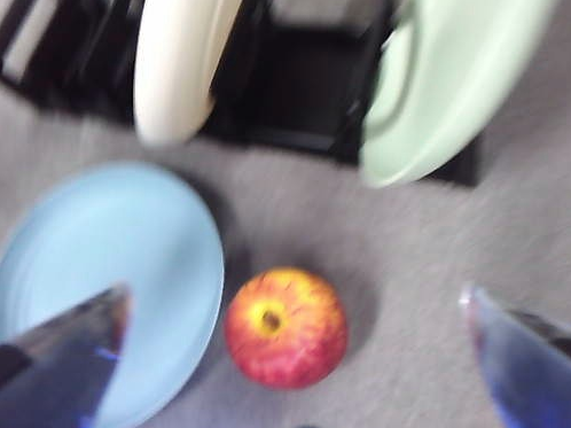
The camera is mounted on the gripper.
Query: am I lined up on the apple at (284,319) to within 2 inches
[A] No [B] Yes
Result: A
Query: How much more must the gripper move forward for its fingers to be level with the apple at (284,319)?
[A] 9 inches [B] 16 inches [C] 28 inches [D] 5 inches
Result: D
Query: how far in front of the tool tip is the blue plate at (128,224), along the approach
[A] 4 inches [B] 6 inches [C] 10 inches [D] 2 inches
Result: C
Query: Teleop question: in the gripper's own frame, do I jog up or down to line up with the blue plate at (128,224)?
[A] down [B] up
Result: A
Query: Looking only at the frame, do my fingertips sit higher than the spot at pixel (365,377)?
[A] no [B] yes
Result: B
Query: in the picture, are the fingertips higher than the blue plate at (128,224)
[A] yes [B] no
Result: B
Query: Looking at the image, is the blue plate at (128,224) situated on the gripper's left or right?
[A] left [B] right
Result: A
